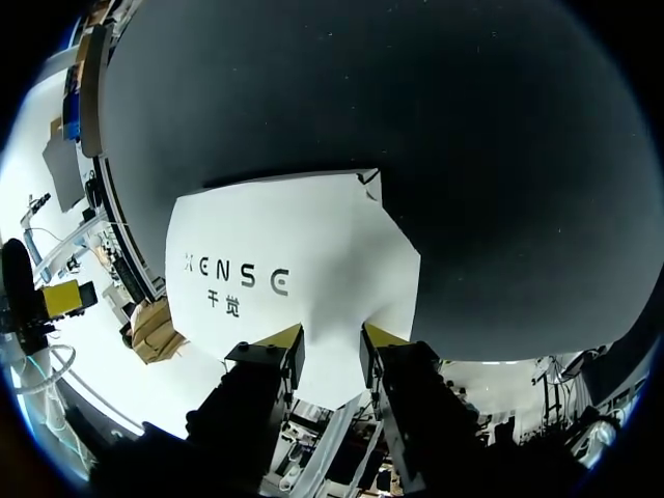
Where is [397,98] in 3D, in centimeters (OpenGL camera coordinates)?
(3.9, 9.3, -10.7)

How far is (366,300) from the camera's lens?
0.397 feet

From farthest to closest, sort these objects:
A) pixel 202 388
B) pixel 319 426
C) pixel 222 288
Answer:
pixel 202 388 > pixel 319 426 > pixel 222 288

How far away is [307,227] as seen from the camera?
0.125 meters

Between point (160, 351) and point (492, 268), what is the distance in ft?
8.227

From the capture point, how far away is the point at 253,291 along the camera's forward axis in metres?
0.147

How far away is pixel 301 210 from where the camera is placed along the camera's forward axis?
125 millimetres

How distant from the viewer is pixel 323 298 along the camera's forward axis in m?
0.124

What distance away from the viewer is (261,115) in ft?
0.473

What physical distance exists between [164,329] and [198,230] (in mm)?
2245

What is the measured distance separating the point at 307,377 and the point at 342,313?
0.061 metres

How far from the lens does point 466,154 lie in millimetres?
108

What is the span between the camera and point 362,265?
119 mm

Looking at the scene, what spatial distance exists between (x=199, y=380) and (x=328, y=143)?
380.4 cm

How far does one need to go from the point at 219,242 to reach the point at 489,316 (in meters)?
0.242

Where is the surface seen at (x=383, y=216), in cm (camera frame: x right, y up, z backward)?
(2.6, 1.8, -11.4)

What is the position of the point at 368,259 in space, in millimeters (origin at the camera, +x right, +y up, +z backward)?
(19, -6, -118)

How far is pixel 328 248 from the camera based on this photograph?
0.404ft

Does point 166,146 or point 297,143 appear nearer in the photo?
point 297,143

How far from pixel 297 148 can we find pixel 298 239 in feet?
0.240

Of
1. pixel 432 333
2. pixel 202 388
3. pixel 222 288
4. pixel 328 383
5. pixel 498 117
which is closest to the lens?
pixel 498 117

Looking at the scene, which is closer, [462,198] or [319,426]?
[462,198]

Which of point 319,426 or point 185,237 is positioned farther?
point 319,426
